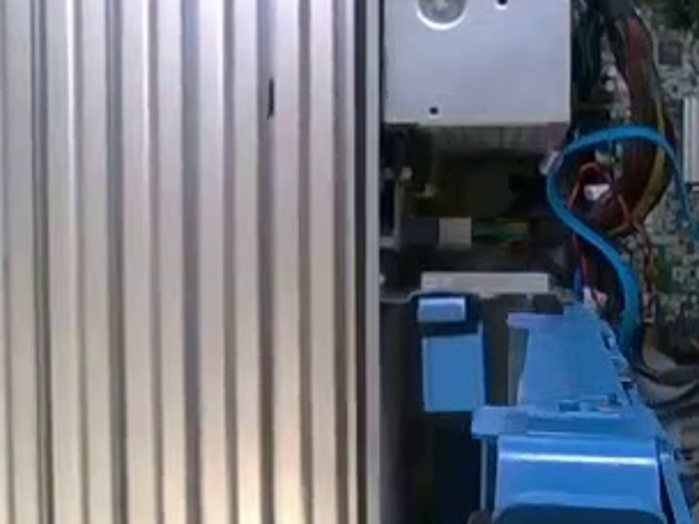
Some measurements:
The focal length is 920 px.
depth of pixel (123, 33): 47.9 centimetres
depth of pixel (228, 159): 47.4 centimetres
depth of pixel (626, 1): 37.1 centimetres
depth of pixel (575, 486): 11.1 centimetres
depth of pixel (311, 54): 46.9 centimetres
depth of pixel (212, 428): 47.8 centimetres
